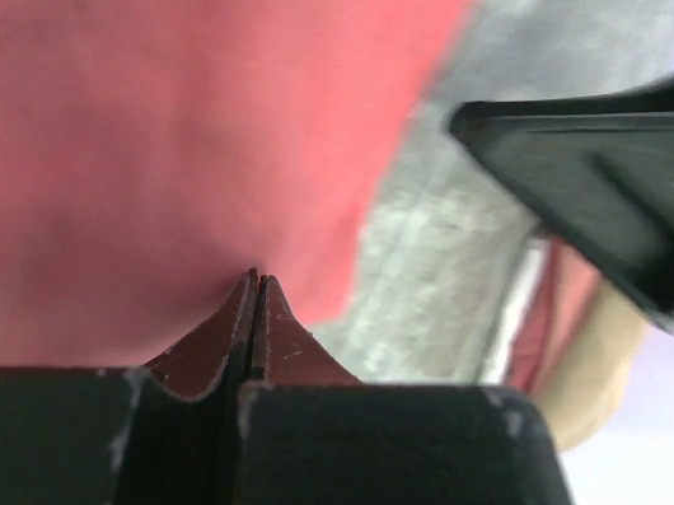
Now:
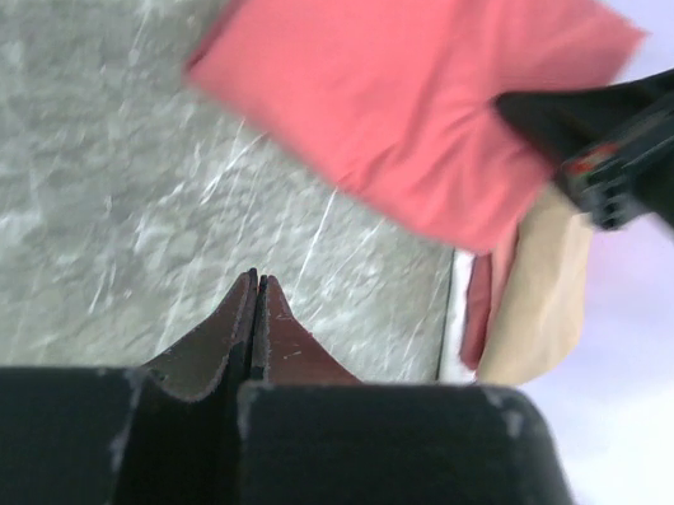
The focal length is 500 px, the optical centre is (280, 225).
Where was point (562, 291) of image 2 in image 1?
[632, 361]
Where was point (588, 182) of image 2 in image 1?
moved
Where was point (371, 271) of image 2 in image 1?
[422, 331]
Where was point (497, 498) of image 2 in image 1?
on the gripper
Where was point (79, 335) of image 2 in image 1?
hidden
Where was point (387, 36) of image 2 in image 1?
moved
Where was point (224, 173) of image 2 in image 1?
hidden
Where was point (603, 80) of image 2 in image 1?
out of view
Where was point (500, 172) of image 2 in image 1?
hidden
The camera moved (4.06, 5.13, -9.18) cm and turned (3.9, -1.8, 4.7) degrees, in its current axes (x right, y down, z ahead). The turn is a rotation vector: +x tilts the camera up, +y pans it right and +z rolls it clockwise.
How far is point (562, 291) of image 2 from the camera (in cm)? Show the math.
In image 1: (632, 361)
Lens distortion: small
With the camera's turn undone = (632, 361) rotated by (-3.9, 1.8, -4.7) degrees = (675, 370)
Shift in x = 675 - 562 = 113 px
Pixels from centre = 675 - 280 = 395 px
Depth = (focal length * move right - pixels from centre * move ahead) / shift = (500 * 4.06 - 395 * (-9.18)) / 113 = (2030 - (-3626.1)) / 113 = 5656.1 / 113 = 50.1 cm
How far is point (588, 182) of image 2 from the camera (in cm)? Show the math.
In image 1: it moved, so can't triangulate
Depth ≈ 26.2 cm
